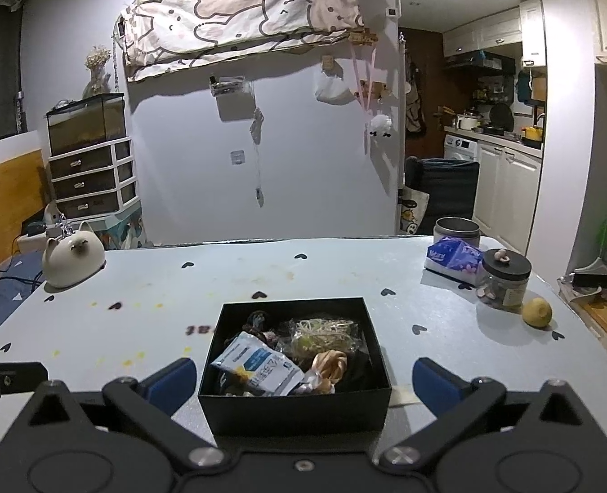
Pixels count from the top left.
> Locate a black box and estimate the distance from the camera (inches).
[295, 370], 14.0 inches
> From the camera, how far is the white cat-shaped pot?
25.3 inches
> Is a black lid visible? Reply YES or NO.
YES
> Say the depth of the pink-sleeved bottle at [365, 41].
no pink-sleeved bottle in this image
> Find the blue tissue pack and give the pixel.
[453, 258]
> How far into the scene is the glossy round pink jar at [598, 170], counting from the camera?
not in the image
